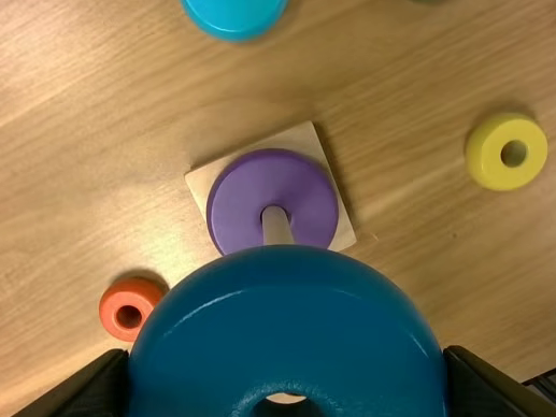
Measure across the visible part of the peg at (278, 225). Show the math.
Actual span ≈ 1.3 cm
Edge pixels: (263, 227), (289, 224)
Span in the image = √((289 - 263)² + (227 - 224)²) = 26 px
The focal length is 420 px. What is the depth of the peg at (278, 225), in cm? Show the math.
Depth = focal length · actual span / span in the image = 420 · 1.3 / 26 = 21.0 cm
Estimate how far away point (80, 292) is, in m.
0.292
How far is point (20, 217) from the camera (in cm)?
27.5
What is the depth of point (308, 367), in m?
0.077
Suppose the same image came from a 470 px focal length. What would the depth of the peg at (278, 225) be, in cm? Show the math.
Depth = focal length · actual span / span in the image = 470 · 1.3 / 26 = 23.5 cm
